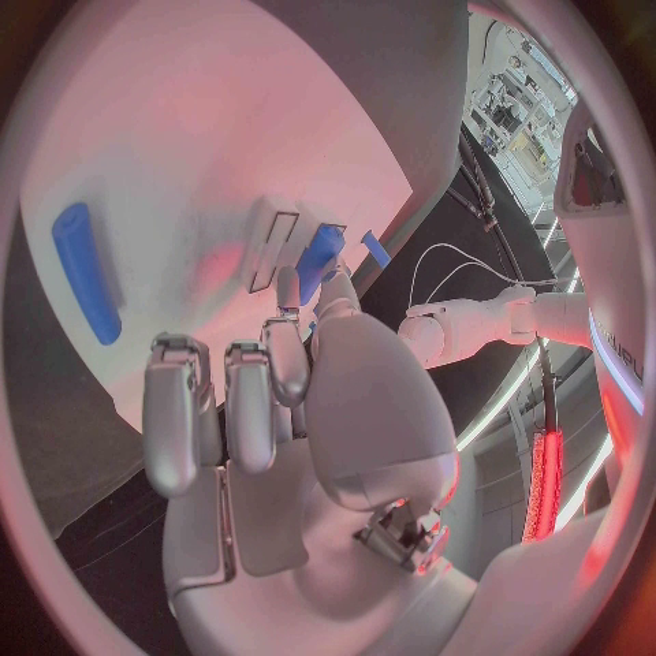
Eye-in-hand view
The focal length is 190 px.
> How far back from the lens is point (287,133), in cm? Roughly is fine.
7 centimeters
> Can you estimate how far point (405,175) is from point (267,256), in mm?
203 millimeters
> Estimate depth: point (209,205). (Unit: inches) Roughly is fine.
3 inches
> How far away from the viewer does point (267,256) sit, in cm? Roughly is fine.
11 centimeters
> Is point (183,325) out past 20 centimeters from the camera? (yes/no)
no
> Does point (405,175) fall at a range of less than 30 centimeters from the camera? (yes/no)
yes
